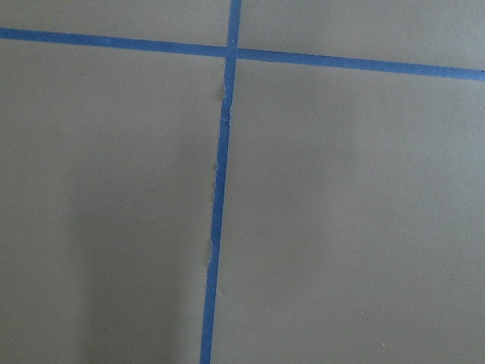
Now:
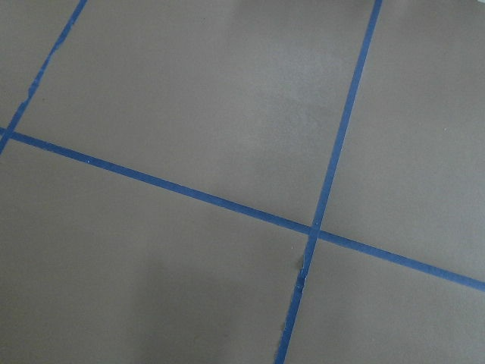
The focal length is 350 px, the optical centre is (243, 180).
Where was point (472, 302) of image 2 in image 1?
[424, 91]
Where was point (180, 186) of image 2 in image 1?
[54, 33]
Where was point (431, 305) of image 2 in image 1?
[378, 106]
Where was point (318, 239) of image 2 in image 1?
[237, 59]
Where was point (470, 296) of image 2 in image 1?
[421, 85]
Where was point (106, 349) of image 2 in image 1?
[24, 235]
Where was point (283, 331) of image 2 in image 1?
[216, 171]
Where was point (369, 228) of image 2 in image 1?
[296, 33]
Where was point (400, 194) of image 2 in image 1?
out of view
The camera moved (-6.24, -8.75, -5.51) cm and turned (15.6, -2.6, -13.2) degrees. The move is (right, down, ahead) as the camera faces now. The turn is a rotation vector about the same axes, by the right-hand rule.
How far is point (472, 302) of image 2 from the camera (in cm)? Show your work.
Match in image 1: (424, 91)
Lens distortion: small
Corrected for the turn = (424, 91) rotated by (-15.6, 2.6, 13.2) degrees = (446, 232)
Parallax in y = 232 − 302 = -70 px
Pixels from centre = 232 − 180 = 52 px
Depth = (focal length × move down − pixels from centre × move ahead) / parallax = (350 × (-8.75) − 52 × (-5.51)) / (-70) = (-3062.5 − (-286.52)) / (-70) = -2775.98 / (-70) = 39.7 cm
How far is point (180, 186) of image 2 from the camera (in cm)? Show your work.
Match in image 1: (54, 33)
Lens distortion: small
Corrected for the turn = (54, 33) rotated by (-15.6, 2.6, 13.2) degrees = (113, 104)
Parallax in y = 104 − 186 = -82 px
Pixels from centre = 104 − 180 = -76 px
Depth = (focal length × move down − pixels from centre × move ahead) / parallax = (350 × (-8.75) − (-76) × (-5.51)) / (-82) = (-3062.5 − 418.76) / (-82) = -3481.26 / (-82) = 42.5 cm
